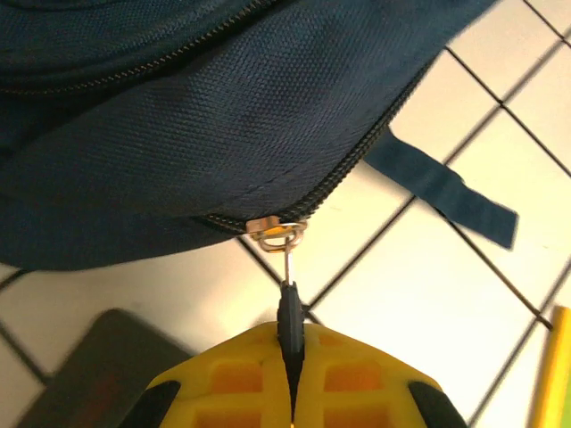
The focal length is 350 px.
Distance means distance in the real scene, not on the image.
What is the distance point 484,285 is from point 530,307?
0.033 meters

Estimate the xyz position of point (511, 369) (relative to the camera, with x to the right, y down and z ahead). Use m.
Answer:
(0.124, 0.084, 0.190)

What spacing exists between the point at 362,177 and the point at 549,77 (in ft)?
0.601

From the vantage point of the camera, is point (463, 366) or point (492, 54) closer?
point (463, 366)

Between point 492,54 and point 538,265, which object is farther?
point 492,54

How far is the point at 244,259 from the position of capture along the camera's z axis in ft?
0.566

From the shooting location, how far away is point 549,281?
0.212 meters

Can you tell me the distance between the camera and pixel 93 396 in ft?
0.461

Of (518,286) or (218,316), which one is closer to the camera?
(218,316)

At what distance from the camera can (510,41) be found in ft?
0.854

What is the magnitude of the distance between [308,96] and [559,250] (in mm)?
233

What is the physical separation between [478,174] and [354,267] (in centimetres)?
10.7

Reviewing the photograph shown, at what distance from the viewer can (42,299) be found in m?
0.149

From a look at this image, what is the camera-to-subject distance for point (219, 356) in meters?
0.074

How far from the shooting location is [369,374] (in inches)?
2.72

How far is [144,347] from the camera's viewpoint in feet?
0.488

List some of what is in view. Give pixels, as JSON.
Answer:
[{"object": "metal slider", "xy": [276, 230]}]

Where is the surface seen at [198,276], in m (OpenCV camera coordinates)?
(-0.040, 0.029, 0.166)
